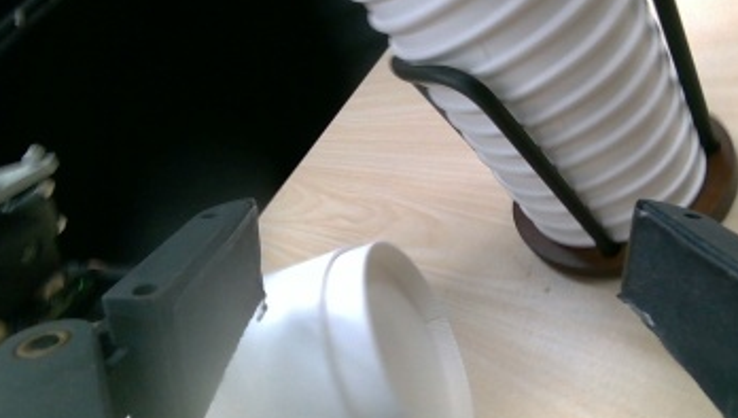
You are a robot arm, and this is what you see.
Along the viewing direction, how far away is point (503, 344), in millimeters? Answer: 222 mm
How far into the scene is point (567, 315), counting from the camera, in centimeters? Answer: 20.9 cm
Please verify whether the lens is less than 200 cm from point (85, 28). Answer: Yes
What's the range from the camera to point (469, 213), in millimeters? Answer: 297 mm
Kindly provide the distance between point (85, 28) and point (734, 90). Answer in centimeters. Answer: 119.8 cm
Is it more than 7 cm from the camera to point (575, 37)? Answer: Yes
